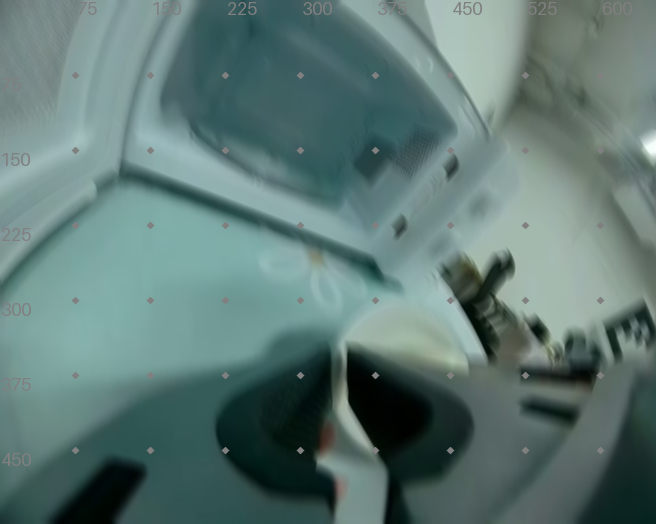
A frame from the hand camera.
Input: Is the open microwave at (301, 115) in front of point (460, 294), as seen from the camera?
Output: yep
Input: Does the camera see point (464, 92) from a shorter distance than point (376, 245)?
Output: yep
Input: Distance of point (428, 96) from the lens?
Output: 15.1 centimetres
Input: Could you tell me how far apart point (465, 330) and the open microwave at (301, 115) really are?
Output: 58.6 centimetres
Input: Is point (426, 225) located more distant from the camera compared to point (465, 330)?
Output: nope
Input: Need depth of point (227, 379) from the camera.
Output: 10.3 centimetres
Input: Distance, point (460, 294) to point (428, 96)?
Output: 265.1 centimetres
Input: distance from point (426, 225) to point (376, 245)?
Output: 7.3 centimetres
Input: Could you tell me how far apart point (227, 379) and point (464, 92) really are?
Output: 32.3 centimetres
